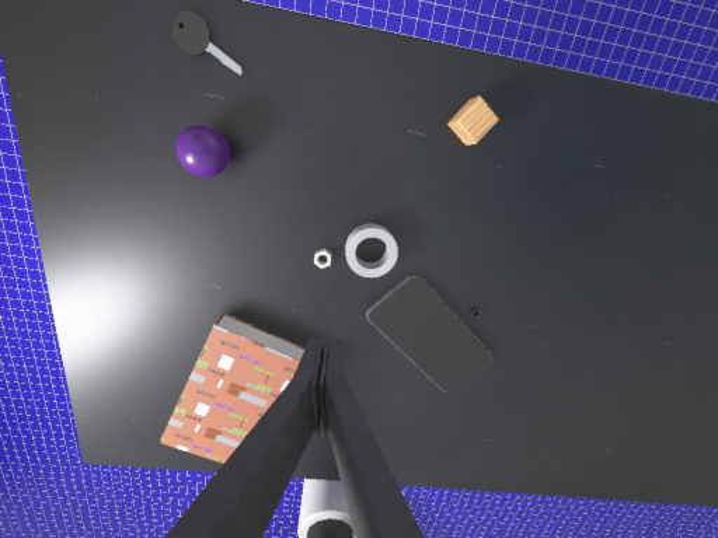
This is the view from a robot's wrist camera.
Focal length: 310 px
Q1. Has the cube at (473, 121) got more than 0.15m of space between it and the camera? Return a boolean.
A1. true

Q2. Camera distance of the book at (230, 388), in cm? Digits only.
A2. 33.5

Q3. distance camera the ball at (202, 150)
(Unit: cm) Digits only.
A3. 23.8

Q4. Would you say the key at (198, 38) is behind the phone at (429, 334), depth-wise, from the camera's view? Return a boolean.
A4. false

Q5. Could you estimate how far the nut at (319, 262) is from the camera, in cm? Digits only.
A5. 30.8

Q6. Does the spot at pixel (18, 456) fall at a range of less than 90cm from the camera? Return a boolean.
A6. false

